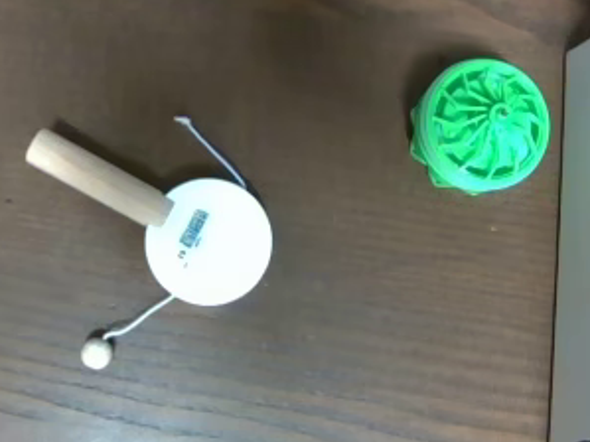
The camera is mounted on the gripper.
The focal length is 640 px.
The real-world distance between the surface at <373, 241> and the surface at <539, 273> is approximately seven centimetres.
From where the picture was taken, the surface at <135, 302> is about twenty-five centimetres away.
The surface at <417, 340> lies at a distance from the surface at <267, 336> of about six centimetres.
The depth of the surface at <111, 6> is twenty-seven centimetres.
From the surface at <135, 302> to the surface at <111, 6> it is twelve centimetres.
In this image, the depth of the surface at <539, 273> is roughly twenty-eight centimetres.
